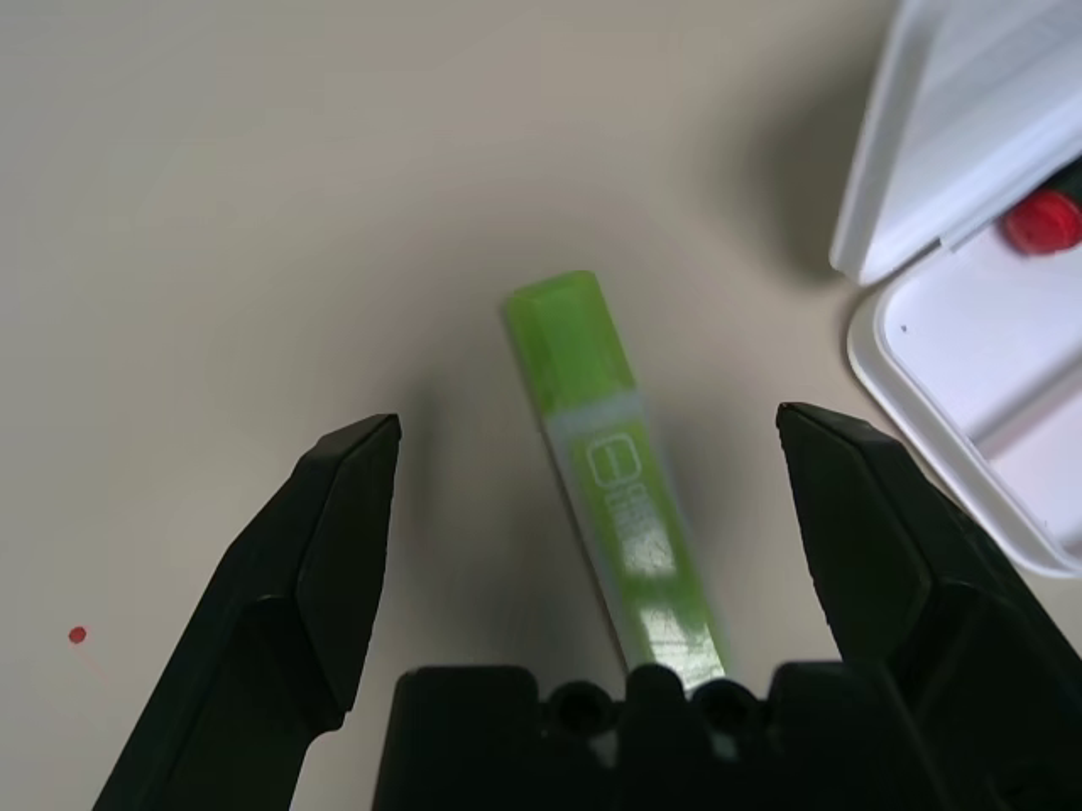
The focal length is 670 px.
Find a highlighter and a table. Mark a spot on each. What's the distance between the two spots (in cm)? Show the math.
Highlighter: pixel (616, 482), depth ~ 15.9 cm
Table: pixel (222, 222), depth ~ 18.2 cm
Offset in the image plane ~ 12.5 cm
Depth offset = 18.2 - 15.9 = 2.3 cm
Total distance = sqrt(offset in the image plane**2 + depth offset**2) = sqrt(12.5**2 + 2.3**2) = 12.7 cm
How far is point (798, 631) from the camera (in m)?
0.162
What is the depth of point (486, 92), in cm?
18.8
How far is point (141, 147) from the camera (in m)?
0.186
